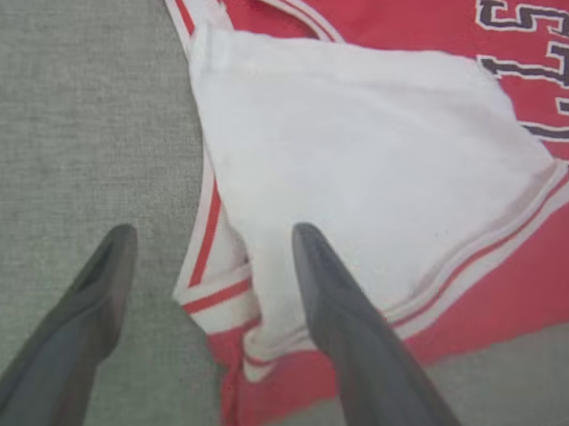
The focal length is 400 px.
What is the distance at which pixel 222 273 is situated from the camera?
138 mm

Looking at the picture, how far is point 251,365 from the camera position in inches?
5.13

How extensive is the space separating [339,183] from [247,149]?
38 mm

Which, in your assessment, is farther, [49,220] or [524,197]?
[524,197]

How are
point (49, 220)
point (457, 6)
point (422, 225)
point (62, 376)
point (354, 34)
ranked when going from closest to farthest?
point (62, 376), point (49, 220), point (422, 225), point (354, 34), point (457, 6)

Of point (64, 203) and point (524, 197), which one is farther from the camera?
point (524, 197)

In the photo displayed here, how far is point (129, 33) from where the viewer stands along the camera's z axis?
15.4 centimetres

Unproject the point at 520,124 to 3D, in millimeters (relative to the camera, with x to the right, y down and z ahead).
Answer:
(110, -42, 199)

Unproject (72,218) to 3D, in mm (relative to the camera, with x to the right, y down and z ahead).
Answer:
(-73, 2, 129)

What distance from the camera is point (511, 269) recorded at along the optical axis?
0.169 meters

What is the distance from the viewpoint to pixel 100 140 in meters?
0.139

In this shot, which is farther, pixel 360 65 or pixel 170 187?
pixel 360 65

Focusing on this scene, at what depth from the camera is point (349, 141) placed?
16.1 centimetres

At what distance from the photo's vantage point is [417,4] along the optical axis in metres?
0.203

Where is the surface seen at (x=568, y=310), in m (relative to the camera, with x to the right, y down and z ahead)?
(0.119, 0.041, 0.180)

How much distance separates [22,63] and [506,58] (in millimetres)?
221

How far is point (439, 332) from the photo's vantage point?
0.159 meters

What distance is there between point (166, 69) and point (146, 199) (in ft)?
0.182

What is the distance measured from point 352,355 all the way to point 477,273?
10.6 cm

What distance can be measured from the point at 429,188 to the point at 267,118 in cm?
7.0

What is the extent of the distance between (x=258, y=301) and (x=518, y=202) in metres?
0.115

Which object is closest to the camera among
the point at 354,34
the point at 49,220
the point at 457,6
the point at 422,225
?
the point at 49,220

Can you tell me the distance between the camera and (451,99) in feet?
0.576
